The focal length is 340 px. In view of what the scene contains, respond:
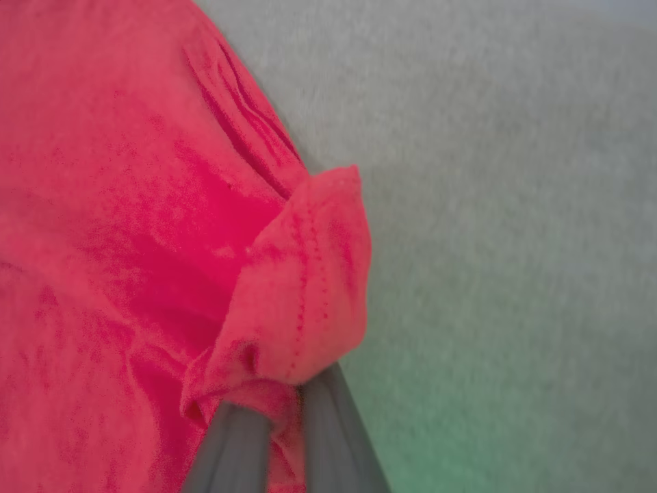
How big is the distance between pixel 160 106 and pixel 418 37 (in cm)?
12.7

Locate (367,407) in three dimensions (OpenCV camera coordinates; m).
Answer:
(0.014, 0.058, 0.125)

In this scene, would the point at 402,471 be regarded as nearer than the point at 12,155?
Yes

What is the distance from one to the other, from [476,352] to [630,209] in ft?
0.26

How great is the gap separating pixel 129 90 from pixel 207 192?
81 mm

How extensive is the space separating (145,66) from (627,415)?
0.25 metres

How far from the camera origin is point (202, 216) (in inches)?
5.59

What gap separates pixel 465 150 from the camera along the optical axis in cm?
14.5

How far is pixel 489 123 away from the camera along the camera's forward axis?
0.15m

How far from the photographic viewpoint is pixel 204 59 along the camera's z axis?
0.534ft

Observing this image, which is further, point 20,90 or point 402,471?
point 20,90

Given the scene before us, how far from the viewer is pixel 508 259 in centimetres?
13.4

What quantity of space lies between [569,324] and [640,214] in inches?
2.02

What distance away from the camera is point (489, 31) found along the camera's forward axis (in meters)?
0.16

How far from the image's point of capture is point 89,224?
14.3cm

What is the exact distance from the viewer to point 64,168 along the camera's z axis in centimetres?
15.6

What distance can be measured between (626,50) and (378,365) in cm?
17.3

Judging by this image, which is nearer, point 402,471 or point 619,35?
point 402,471

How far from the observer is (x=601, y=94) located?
5.96 inches

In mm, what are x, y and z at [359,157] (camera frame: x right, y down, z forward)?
(13, -37, 145)

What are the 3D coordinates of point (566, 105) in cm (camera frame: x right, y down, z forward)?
(9.7, -5.8, 15.0)
